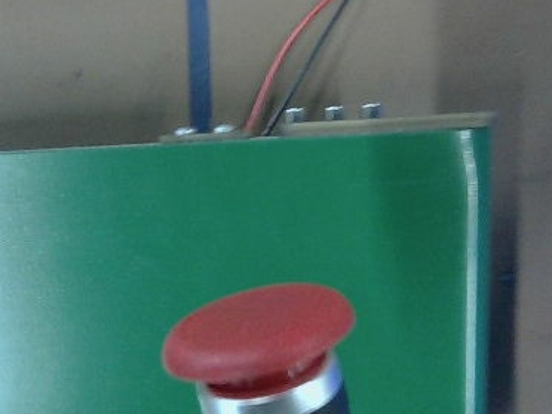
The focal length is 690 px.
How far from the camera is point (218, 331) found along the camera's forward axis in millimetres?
144

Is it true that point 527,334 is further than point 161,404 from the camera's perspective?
Yes

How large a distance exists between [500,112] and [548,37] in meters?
0.039

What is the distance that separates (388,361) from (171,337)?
0.470 feet

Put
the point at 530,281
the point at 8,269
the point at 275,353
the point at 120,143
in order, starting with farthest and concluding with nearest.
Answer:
the point at 530,281
the point at 120,143
the point at 8,269
the point at 275,353

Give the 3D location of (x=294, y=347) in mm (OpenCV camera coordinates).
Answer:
(4, 28, 136)

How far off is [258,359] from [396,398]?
0.510 feet

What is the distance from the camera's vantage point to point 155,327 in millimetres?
262

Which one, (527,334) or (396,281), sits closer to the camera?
(396,281)

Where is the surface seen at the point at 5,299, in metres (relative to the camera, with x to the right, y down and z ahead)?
(-0.102, 0.035, 0.256)

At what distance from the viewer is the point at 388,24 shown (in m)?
0.321

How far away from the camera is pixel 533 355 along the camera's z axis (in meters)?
0.348

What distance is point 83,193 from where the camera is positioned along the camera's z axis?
252 millimetres

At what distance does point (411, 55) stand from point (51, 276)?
188mm

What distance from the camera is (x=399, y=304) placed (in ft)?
0.879

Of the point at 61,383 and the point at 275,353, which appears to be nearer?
the point at 275,353

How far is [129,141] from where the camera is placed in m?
0.320

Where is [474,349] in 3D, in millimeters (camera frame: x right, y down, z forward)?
(78, 56, 273)

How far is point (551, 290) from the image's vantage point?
1.127ft

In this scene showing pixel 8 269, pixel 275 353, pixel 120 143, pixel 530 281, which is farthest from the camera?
pixel 530 281

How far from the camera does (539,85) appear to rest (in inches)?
12.95

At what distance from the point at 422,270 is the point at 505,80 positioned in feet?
0.377

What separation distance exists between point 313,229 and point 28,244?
4.19 inches
